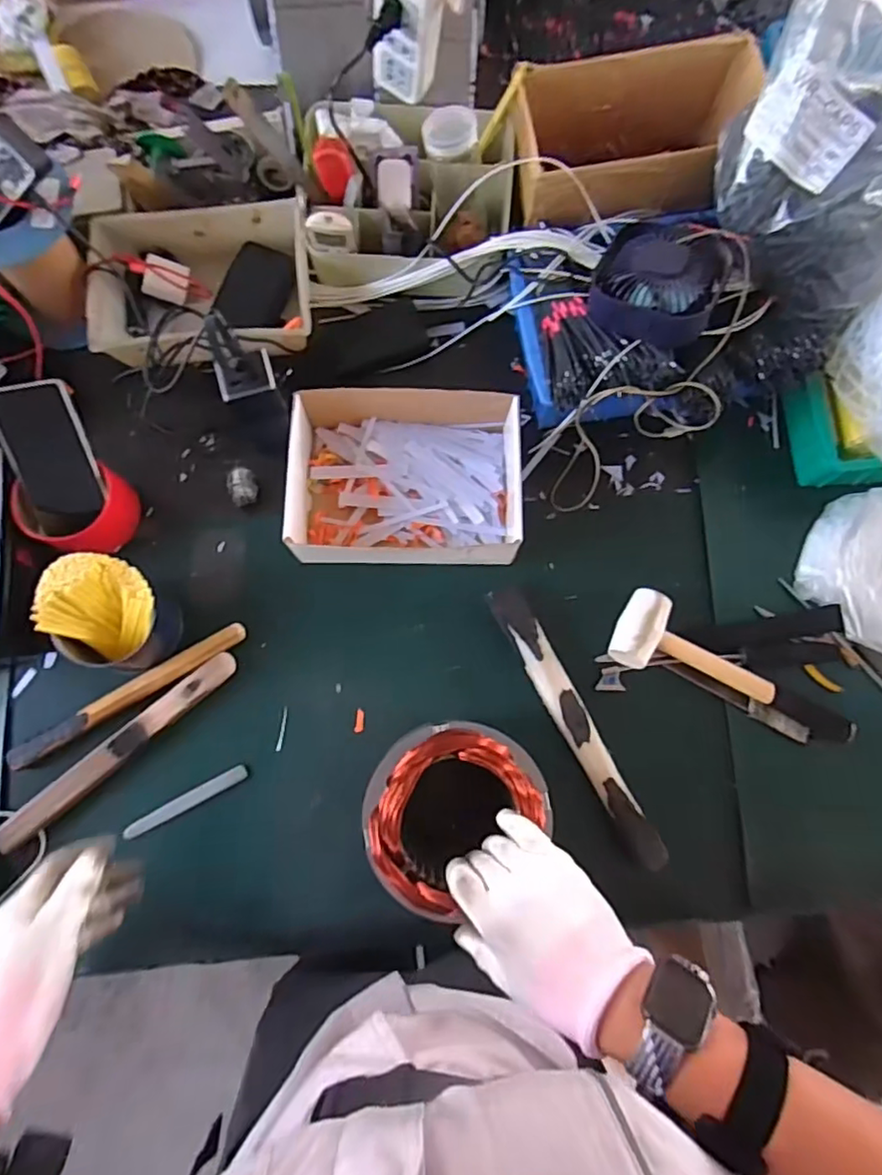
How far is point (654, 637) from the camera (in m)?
0.625
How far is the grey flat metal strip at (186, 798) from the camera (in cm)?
62.1
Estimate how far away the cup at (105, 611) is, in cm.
60.9
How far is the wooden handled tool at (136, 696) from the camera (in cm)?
63.4
